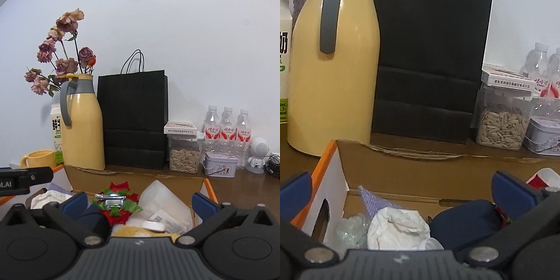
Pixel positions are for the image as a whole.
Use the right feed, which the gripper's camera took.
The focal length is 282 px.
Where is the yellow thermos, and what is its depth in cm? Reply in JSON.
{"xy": [336, 56], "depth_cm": 37.3}
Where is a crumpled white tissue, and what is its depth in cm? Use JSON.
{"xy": [399, 229], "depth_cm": 19.7}
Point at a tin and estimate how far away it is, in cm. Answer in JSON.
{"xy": [551, 140], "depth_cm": 53.1}
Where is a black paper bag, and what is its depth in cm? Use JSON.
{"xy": [430, 56], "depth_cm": 52.2}
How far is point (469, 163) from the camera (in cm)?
32.5
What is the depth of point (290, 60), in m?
0.401
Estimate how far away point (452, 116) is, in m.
0.538
